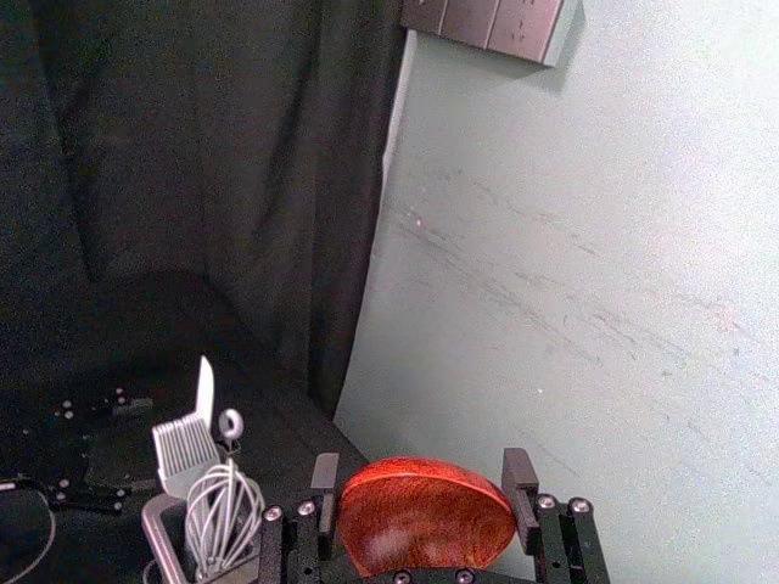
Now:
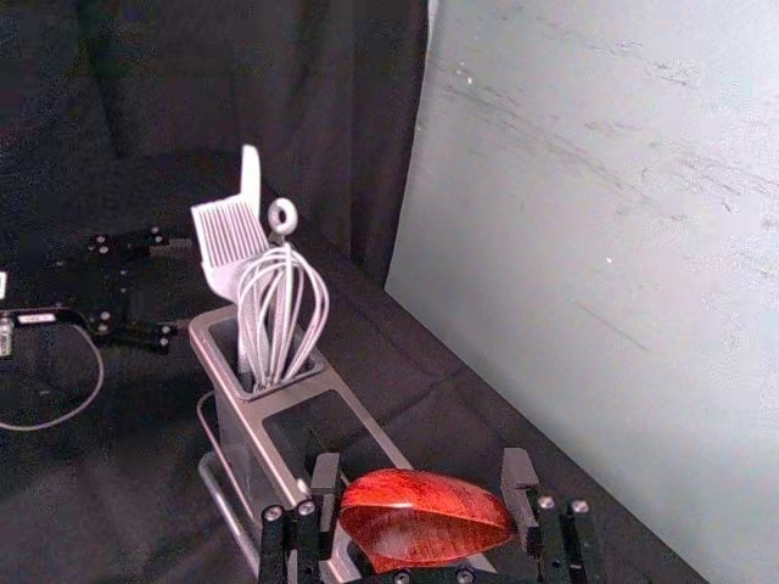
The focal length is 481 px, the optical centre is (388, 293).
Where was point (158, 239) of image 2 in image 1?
[121, 400]
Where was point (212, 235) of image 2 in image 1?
[169, 451]
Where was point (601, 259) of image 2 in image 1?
[533, 389]
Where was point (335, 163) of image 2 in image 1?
[296, 284]
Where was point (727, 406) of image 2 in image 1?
[648, 534]
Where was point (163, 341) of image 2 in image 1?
[117, 505]
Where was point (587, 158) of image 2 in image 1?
[518, 301]
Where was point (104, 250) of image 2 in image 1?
[69, 415]
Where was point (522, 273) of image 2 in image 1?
[466, 394]
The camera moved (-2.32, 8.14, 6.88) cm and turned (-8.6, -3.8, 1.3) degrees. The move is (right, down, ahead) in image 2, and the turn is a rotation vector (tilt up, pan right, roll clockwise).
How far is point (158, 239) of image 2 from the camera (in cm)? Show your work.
Match in image 1: (121, 400)
Lens distortion: small
Corrected for the turn = (121, 400) rotated by (8.6, 3.8, -1.3) degrees = (168, 329)
Disparity in y = 329 - 239 = 90 px
Pixels from centre = 329 - 293 = 36 px
Depth = (focal length * move down - pixels from centre * move ahead) / disparity = (481 * 8.14 - 36 * 6.88) / 90 = (3915.34 - 247.68) / 90 = 3667.66 / 90 = 40.8 cm
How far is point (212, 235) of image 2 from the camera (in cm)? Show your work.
Match in image 1: (169, 451)
Lens distortion: small
Corrected for the turn = (169, 451) rotated by (8.6, 3.8, -1.3) degrees = (216, 375)
Disparity in y = 375 - 235 = 140 px
Pixels from centre = 375 - 293 = 82 px
Depth = (focal length * move down - pixels from centre * move ahead) / disparity = (481 * 8.14 - 82 * 6.88) / 140 = (3915.34 - 564.16) / 140 = 3351.18 / 140 = 23.9 cm
